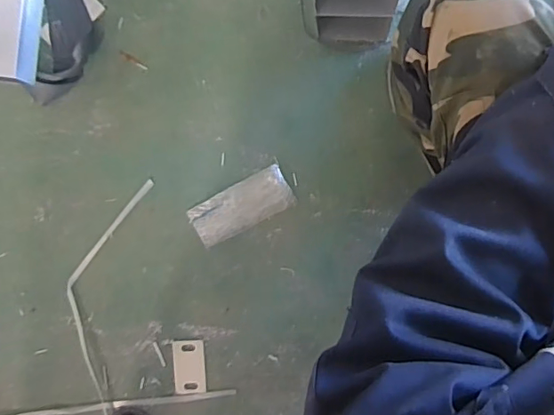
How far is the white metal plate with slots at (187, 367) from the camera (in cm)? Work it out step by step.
Edge pixels: (187, 340), (191, 394)
Actual size: about 9.4 cm
Apparent size = sqrt((191 - 187)^2 + (394 - 340)^2) = 54 px
Focal length: about 510 px
Distance from the camera = focal length * actual size / apparent size = 510 * 9.4 / 54 = 88.8 cm
